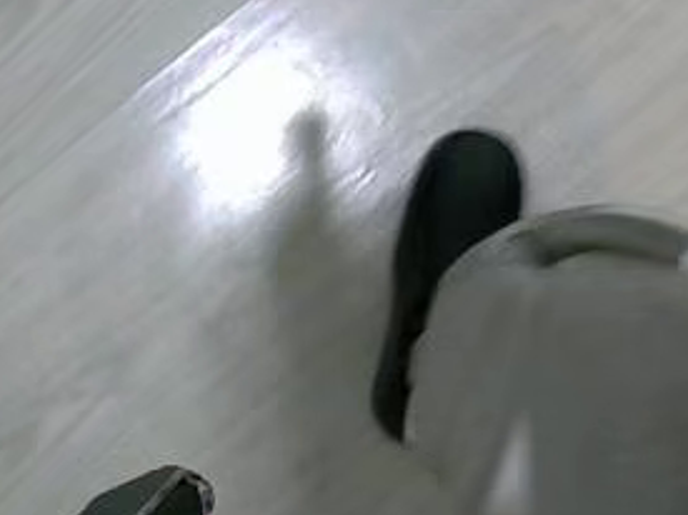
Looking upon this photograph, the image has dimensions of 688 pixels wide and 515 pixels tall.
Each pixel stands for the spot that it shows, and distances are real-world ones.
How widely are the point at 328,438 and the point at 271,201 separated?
5.75 inches

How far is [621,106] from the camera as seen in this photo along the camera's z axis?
0.588 metres

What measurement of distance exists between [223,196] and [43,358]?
0.143m

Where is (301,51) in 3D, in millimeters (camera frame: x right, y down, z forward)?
(-23, -115, 596)

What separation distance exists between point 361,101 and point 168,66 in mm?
109

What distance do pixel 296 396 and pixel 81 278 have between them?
142 mm

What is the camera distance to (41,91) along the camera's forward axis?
59.5 cm

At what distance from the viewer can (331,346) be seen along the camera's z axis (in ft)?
2.004

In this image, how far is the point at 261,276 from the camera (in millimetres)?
609

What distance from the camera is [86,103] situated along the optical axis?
596 mm

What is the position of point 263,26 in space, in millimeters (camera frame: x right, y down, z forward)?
(-44, -129, 595)

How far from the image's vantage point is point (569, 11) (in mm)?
588

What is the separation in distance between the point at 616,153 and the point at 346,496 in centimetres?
26.1

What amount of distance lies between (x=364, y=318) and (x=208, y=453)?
125 millimetres

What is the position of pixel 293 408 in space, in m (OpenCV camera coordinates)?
(-0.030, 0.092, 0.614)

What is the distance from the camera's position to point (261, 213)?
0.606m

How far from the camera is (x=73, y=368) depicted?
0.613m

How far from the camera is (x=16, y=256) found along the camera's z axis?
0.604 m
